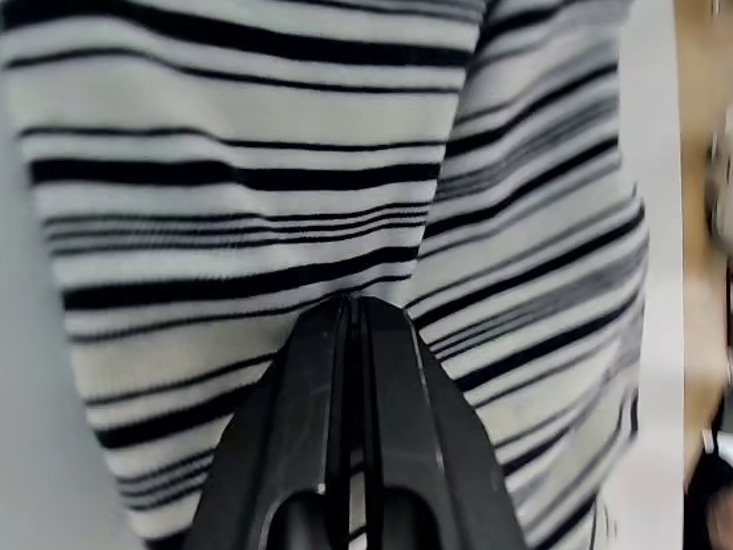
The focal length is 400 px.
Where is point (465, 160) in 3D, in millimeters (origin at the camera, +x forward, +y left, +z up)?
(107, -26, 30)

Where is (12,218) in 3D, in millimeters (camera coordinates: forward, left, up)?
(68, 61, 10)

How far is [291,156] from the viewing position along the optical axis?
8.3cm

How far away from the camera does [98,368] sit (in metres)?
0.071

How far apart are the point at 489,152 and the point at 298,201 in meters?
0.057

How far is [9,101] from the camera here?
6.6 cm

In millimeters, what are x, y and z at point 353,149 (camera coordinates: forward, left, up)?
(88, 3, 27)

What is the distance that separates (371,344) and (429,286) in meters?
0.041

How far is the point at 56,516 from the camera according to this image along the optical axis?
0.237 feet

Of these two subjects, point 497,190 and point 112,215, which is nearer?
point 112,215

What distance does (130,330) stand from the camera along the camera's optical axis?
2.83 inches

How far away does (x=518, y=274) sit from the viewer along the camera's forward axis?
0.116 metres

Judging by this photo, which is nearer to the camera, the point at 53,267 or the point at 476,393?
the point at 53,267

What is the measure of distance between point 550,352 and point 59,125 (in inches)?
5.05

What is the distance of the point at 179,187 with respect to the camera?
2.81 inches

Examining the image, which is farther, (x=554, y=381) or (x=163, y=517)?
(x=554, y=381)

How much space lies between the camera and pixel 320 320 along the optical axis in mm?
79

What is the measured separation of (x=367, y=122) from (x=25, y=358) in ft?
0.258

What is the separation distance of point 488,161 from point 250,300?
0.072 m

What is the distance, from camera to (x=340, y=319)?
8.0cm

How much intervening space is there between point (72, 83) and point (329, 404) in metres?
0.070
